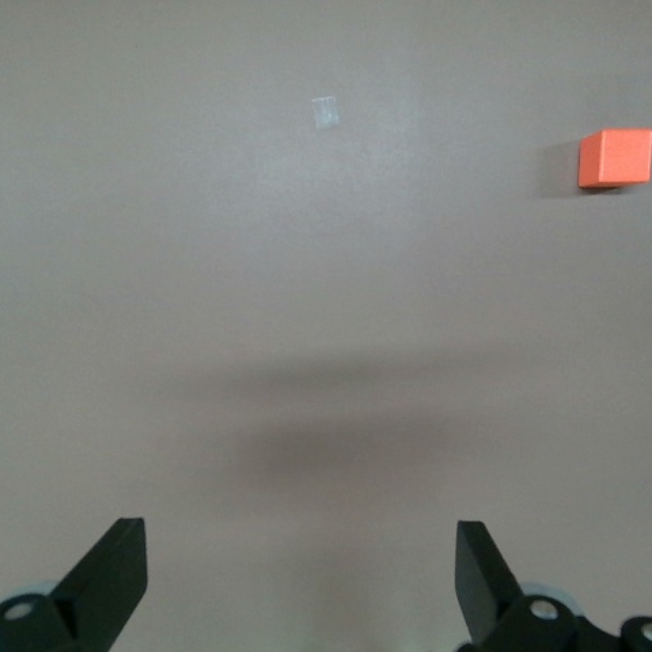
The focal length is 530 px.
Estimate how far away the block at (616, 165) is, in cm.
49.3
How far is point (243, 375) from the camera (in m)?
0.589
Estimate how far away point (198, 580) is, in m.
0.632
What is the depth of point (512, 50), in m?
0.531
